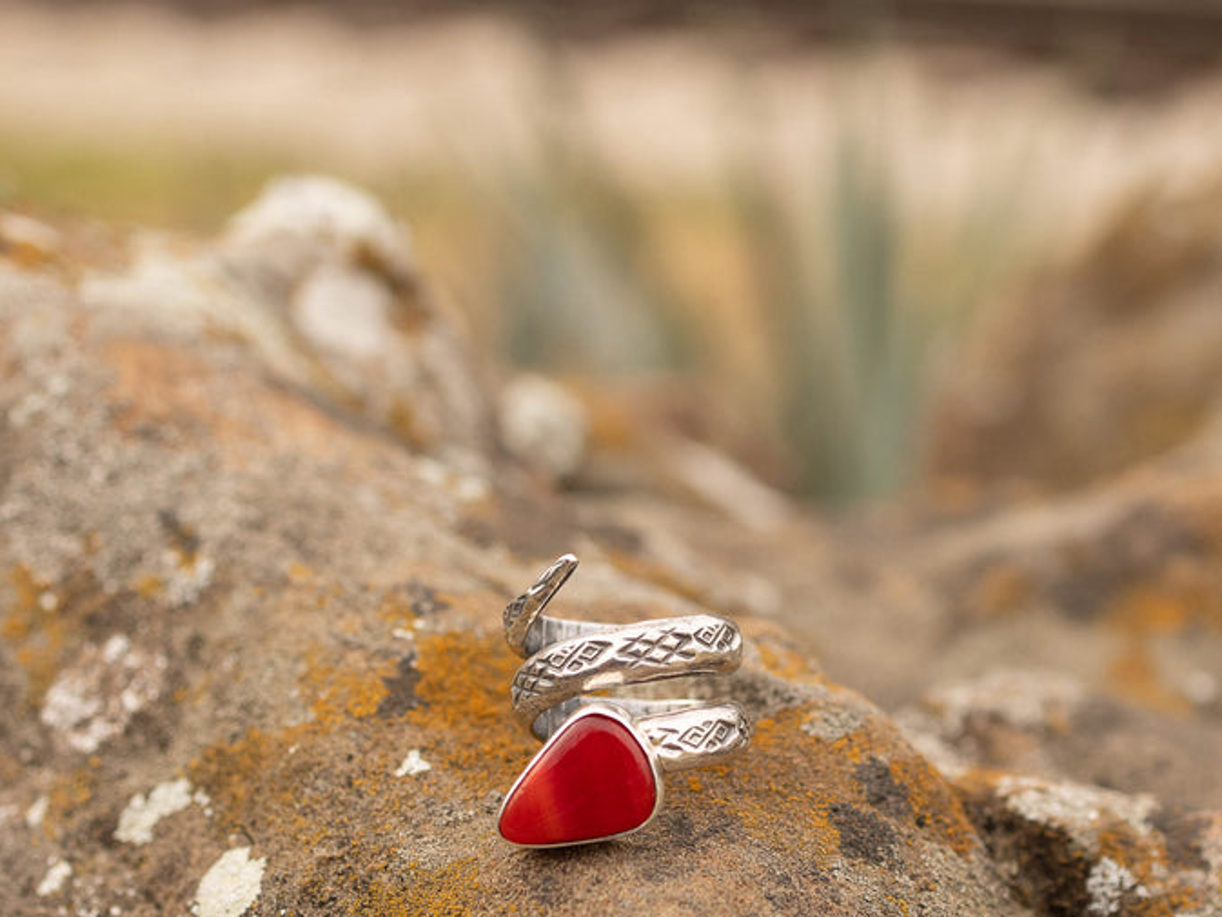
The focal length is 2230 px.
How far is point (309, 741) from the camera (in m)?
0.208
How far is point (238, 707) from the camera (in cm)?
21.4
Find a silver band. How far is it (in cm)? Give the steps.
Position in the image: (623, 665)
Edge pixels: (503, 629), (748, 725)
Size in pixels = √((748 - 503)² + (725 - 629)²) = 263 px
True size ≈ 2.4 cm
Distance = focal length × true size / size in pixels = 2230 × 2.4 / 263 = 20.3 cm
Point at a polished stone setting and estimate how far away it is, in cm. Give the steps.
Position in the image: (583, 785)
Edge pixels: (503, 836), (645, 745)
Size in pixels = √((645 - 503)² + (836 - 745)²) = 169 px
True size ≈ 1.4 cm
Distance = focal length × true size / size in pixels = 2230 × 1.4 / 169 = 18.5 cm
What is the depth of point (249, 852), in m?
0.203
